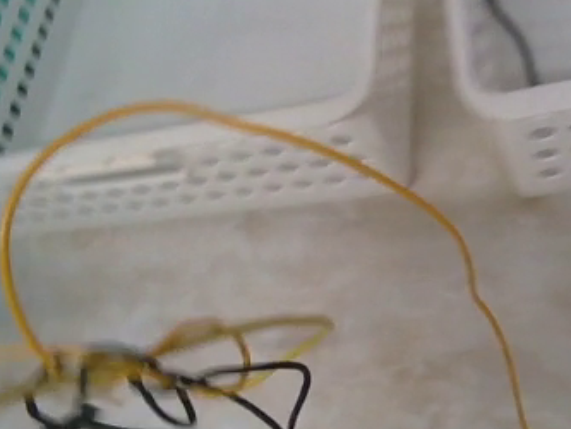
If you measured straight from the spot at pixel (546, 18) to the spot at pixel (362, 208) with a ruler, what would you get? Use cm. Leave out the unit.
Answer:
13
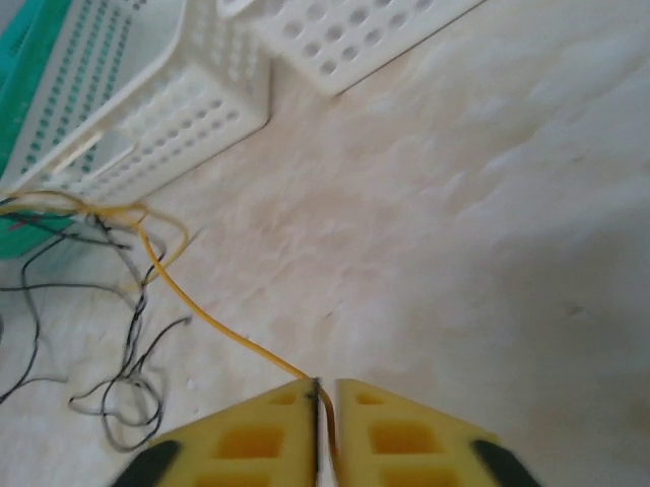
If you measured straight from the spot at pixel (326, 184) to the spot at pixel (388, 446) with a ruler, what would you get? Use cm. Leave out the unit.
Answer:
17
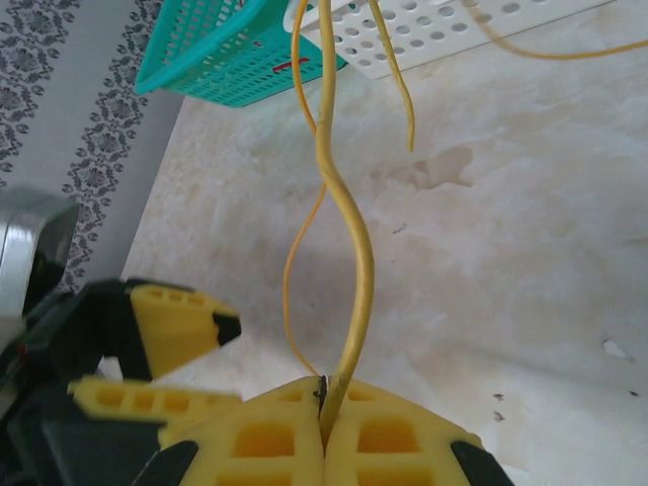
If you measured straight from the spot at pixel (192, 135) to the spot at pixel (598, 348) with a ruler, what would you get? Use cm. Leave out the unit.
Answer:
54
